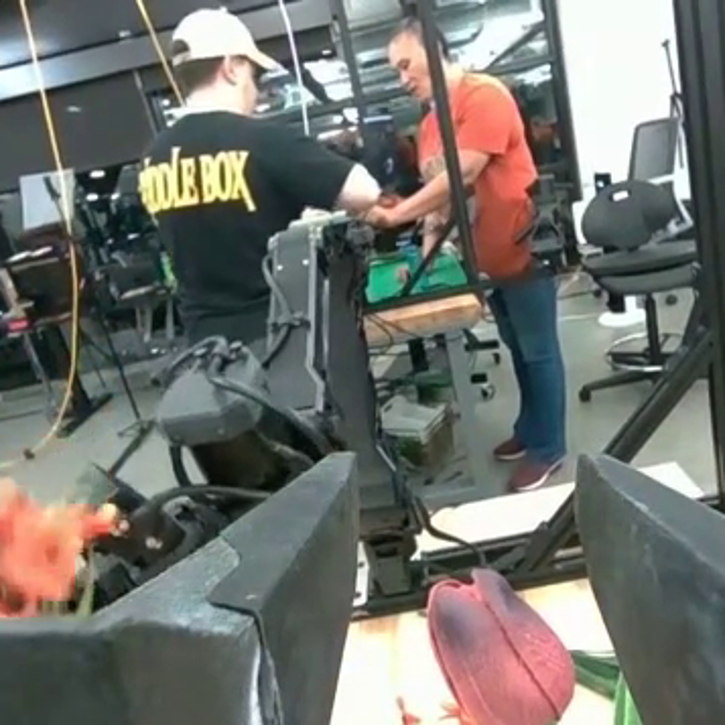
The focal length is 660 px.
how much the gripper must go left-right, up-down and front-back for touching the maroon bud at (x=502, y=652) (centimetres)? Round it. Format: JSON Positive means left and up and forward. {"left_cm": -2, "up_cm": -7, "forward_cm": 4}
